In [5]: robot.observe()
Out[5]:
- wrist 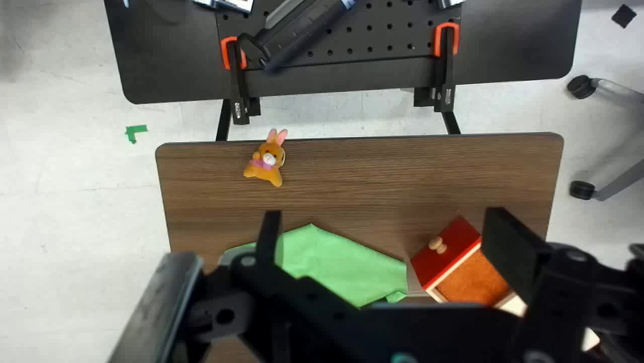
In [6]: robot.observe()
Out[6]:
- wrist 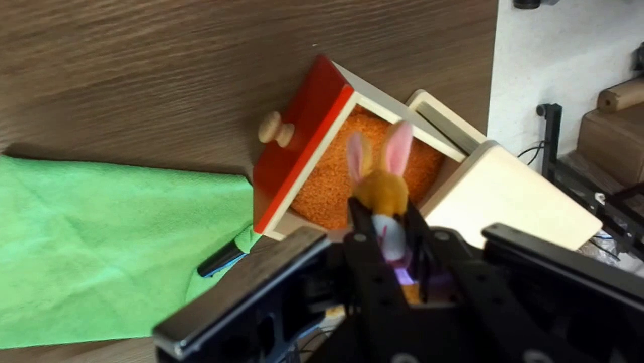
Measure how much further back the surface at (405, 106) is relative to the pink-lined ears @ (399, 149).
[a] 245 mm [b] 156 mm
[b]
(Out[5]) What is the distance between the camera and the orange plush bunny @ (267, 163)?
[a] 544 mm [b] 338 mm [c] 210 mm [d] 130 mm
[a]
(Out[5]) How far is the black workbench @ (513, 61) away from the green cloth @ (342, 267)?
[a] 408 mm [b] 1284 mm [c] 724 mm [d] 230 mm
[a]
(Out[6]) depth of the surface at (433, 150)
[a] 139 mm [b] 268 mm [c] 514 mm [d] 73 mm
[b]
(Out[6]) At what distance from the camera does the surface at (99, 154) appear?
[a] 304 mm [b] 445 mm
[a]
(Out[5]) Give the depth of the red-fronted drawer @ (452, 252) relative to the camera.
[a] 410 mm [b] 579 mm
[b]
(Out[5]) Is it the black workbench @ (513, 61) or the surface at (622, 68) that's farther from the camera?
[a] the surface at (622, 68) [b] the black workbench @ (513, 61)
[a]
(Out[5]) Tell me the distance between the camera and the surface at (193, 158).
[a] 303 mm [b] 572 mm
[b]
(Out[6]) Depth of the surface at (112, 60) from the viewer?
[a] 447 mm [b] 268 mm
[b]
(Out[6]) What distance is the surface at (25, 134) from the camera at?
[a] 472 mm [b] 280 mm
[b]
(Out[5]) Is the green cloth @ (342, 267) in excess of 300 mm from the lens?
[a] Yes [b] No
[a]
